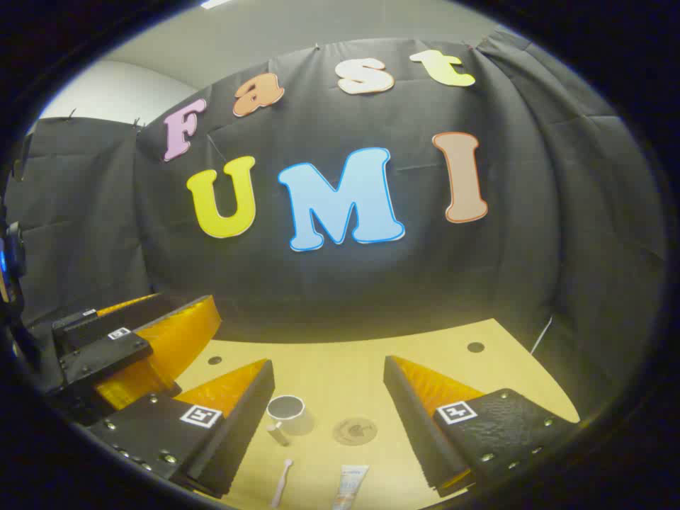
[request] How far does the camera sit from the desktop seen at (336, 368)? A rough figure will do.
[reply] about 595mm
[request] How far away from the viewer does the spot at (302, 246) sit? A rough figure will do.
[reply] about 691mm
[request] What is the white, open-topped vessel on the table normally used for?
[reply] Holding drinks.
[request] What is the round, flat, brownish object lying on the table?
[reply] It appears to be a coaster.
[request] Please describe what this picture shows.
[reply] A fisheye view shows black and orange gripper fingers over a pale table holding a few small items, with colourful letters on a black curtain behind it.
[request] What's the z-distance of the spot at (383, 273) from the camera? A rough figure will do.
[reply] about 685mm
